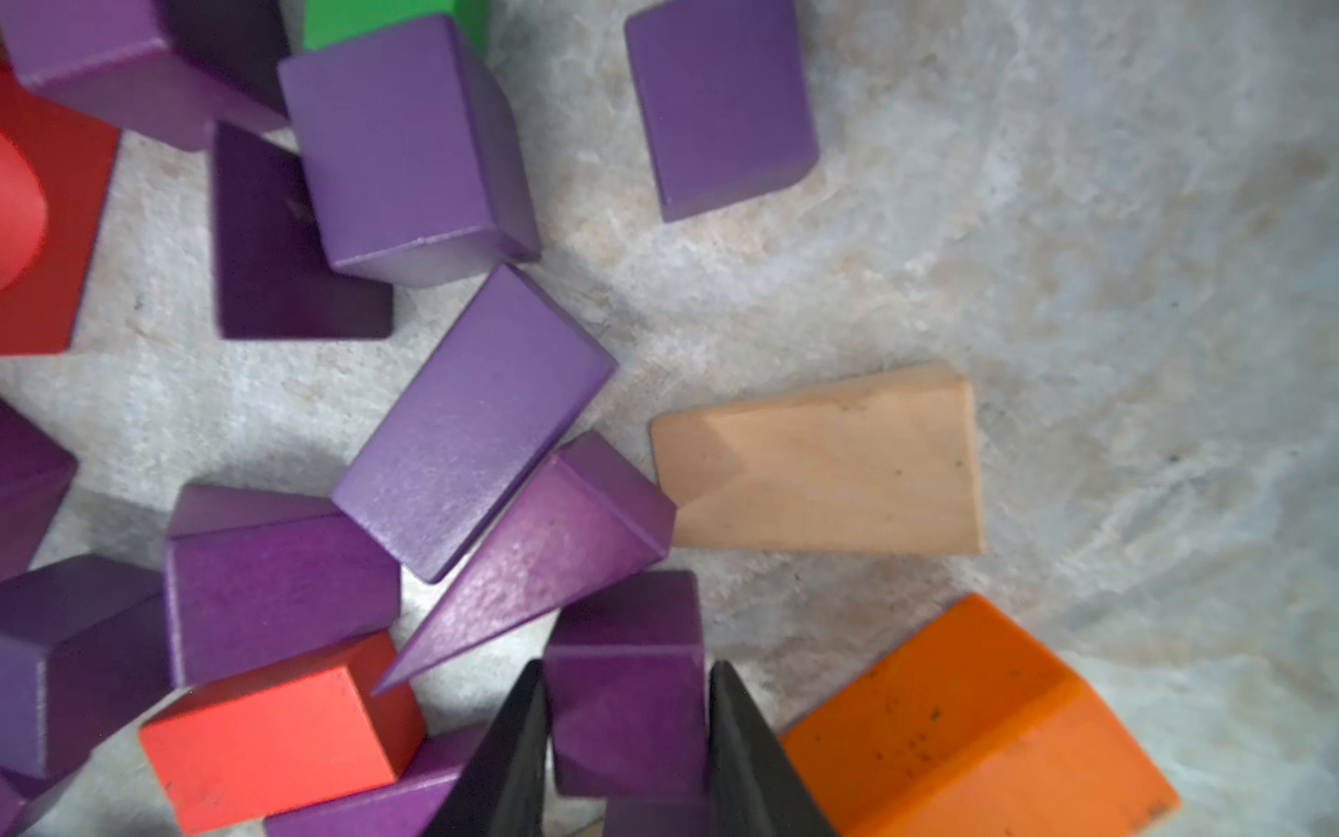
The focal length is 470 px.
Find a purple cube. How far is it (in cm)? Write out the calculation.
Pixel: (713, 54)
Edges: (643, 116), (804, 83)
Apparent span = √((804 - 643)² + (116 - 83)²) = 164 px
Real span ≈ 2.6 cm
Depth = focal length · real span / apparent span = 470 · 2.6 / 164 = 7.5 cm
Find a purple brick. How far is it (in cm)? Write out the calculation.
Pixel: (625, 658)
Edges: (548, 691), (704, 684)
Apparent span = √((704 - 548)² + (691 - 684)²) = 156 px
Real span ≈ 2.8 cm
Depth = focal length · real span / apparent span = 470 · 2.8 / 156 = 8.4 cm
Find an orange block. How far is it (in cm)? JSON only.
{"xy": [276, 739], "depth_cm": 10.0}
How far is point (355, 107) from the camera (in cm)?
7.2
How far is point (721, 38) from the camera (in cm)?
7.6
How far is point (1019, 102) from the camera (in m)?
0.09
